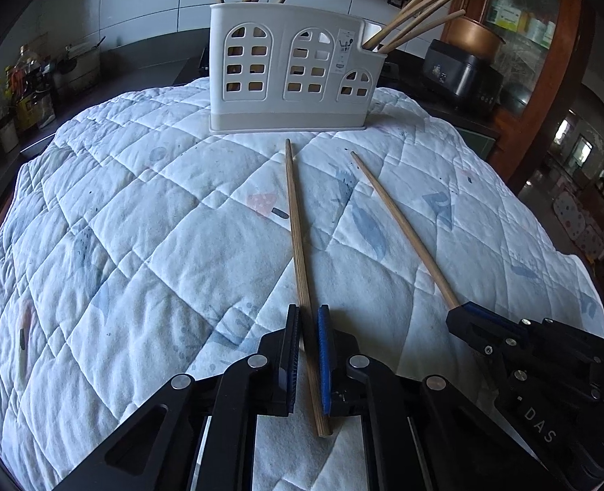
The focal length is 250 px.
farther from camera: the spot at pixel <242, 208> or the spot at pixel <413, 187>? spot at pixel <413, 187>
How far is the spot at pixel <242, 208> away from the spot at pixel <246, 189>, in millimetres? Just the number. 21
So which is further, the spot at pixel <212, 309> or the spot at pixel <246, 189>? spot at pixel <246, 189>
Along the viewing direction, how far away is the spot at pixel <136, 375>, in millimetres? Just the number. 92
